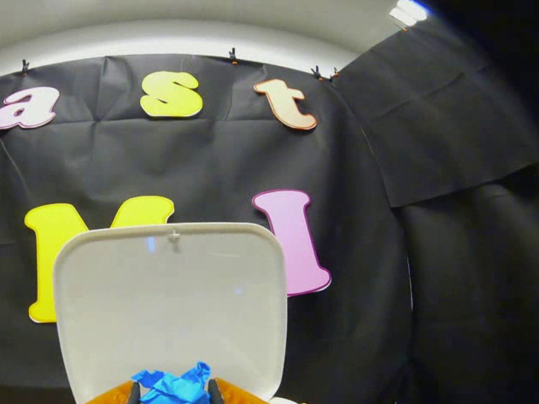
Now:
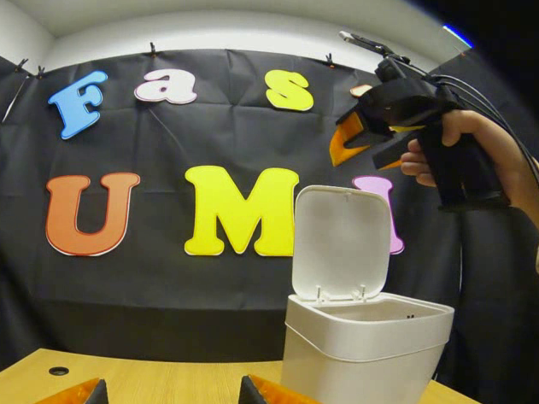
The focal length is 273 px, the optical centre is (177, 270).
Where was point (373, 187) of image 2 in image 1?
[282, 205]
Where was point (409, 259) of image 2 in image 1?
[341, 286]
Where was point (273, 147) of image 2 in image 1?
[143, 168]
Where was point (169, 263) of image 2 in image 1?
[16, 332]
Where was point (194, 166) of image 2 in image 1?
[36, 206]
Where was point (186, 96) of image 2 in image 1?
[42, 117]
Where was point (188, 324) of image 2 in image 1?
out of view
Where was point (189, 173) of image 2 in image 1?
[29, 217]
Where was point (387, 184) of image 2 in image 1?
[302, 198]
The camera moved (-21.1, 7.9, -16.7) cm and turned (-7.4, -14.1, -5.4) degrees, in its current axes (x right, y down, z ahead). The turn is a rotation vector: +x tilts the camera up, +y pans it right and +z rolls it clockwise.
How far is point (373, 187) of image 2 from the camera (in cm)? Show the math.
Same point in image 1: (282, 205)
Lens distortion: too large to triangulate
Depth ≈ 67.3 cm
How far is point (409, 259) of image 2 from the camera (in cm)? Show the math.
Same point in image 1: (341, 286)
Lens distortion: too large to triangulate
Depth ≈ 64.3 cm
